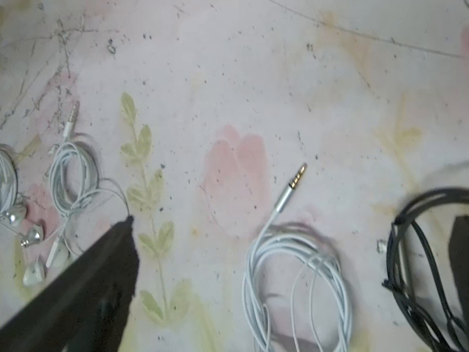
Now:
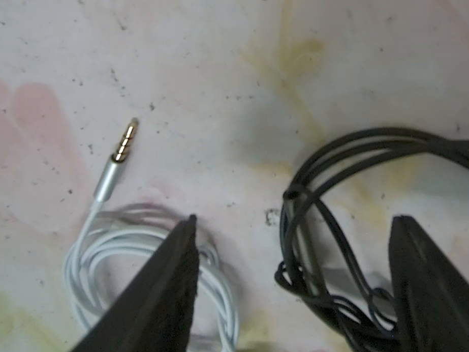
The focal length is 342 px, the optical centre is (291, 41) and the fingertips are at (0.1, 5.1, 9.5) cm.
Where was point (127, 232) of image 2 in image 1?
[287, 236]
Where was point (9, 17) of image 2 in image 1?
[251, 98]
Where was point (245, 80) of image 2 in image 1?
[373, 147]
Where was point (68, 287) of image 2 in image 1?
[241, 277]
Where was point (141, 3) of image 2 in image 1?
[321, 98]
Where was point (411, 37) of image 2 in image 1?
out of view
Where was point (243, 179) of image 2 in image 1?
[365, 214]
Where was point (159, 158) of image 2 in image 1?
[314, 191]
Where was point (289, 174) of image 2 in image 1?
[395, 214]
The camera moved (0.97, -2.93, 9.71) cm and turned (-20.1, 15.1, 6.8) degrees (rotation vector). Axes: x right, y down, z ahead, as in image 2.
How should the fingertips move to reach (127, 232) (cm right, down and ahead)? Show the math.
Match in image 1: (287, 236)
Lens distortion: small
With the camera's turn undone = (287, 236) rotated by (20.1, -15.1, -6.8) degrees = (215, 106)
Parallax in y = 106 - 232 = -126 px
Pixels from centre = 106 - 41 = 65 px
Depth = (focal length * move down - pixels from centre * move ahead) / parallax = (342 * (-2.93) - 65 * 9.71) / (-126) = (-1002.06 - 631.15) / (-126) = -1633.21 / (-126) = 13.0 cm
Right of the camera ≈ -6.2 cm
Down from the camera ≈ 6.8 cm
From the fingertips = (right, down, depth) - fingertips = (-6.2, 6.8, 13.0) - (0.1, 5.1, 9.5) = (-6.3, 1.7, 3.5) cm
Between the fingers? no
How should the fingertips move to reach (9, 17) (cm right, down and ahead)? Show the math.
Match in image 1: (251, 98)
Lens distortion: small
With the camera's turn undone = (251, 98) rotated by (20.1, -15.1, -6.8) degrees = (154, -14)
Parallax in x = 154 - 9 = 145 px
Pixels from centre = 154 - 291 = -137 px
Depth = (focal length * move right - pixels from centre * move ahead) / parallax = (342 * 0.97 - (-137) * 9.71) / 145 = (331.74 - (-1330.27)) / 145 = 1662.01 / 145 = 11.5 cm
Right of the camera = (x - centre x) * depth / focal length = (9 - 291) * 11.5 / 342 = -9.5 cm
Down from the camera = (y - centre y) * depth / focal length = (17 - 41) * 11.5 / 342 = -0.8 cm
From the fingertips = (right, down, depth) - fingertips = (-9.5, -0.8, 11.5) - (0.1, 5.1, 9.5) = (-9.6, -5.9, 2.0) cm
Between the fingers? no
